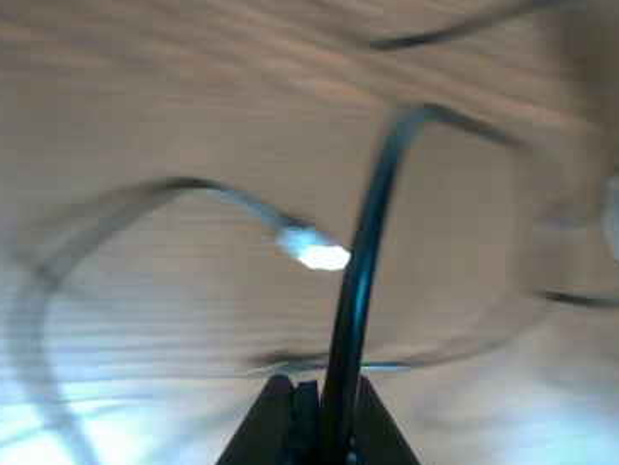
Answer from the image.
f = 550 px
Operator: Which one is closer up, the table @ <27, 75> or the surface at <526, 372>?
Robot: table @ <27, 75>
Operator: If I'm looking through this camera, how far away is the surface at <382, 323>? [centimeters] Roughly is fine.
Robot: 39
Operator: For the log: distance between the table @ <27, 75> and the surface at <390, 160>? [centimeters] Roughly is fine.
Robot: 23
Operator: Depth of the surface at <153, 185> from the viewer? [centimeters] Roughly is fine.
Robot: 31
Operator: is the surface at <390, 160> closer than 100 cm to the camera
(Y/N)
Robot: Y
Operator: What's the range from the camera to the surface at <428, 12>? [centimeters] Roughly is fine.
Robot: 39
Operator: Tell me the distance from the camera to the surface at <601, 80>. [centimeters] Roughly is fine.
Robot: 50
